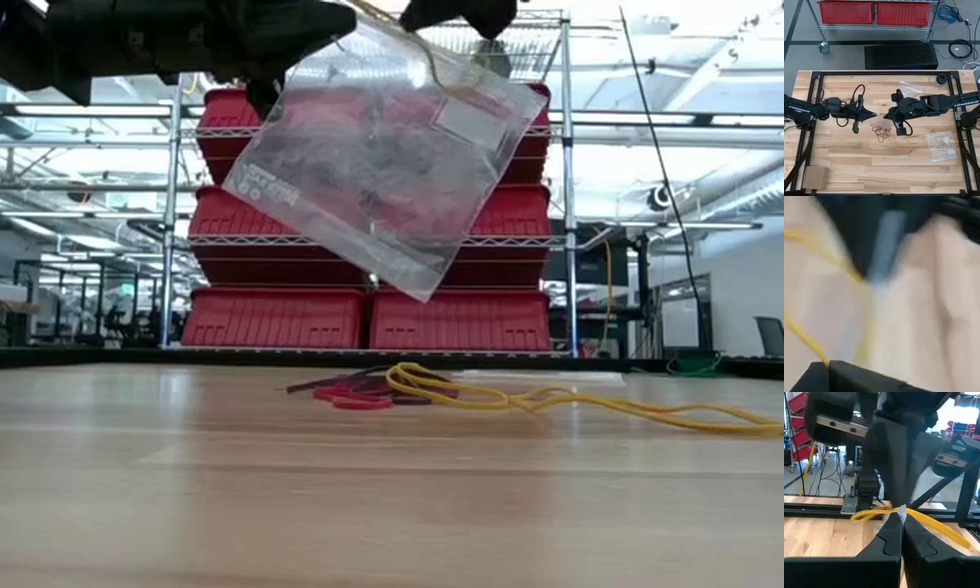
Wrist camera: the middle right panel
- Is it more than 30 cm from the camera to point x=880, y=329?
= yes
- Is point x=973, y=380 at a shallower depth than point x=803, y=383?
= no
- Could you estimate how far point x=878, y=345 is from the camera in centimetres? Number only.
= 41.9
